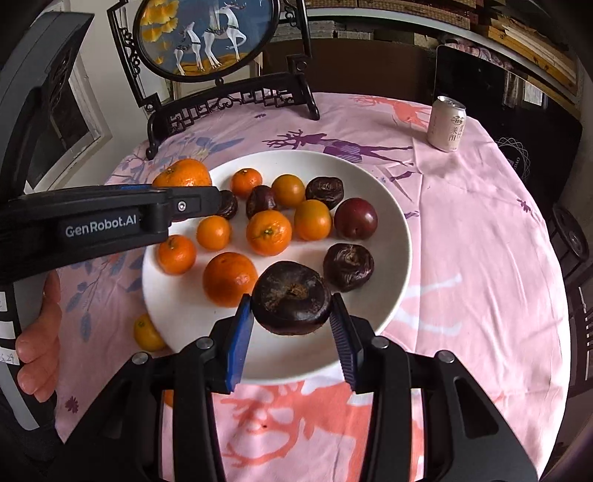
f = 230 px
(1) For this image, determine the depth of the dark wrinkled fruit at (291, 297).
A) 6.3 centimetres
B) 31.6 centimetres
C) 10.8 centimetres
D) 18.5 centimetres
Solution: C)
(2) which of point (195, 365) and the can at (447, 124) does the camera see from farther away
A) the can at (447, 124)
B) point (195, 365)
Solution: A)
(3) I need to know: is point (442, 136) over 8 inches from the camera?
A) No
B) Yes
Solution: B)
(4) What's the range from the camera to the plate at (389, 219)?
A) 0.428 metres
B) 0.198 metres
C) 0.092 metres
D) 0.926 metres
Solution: B)
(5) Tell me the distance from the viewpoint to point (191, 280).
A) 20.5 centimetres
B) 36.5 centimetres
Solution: A)
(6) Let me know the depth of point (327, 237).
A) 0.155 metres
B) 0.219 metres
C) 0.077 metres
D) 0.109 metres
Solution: B)
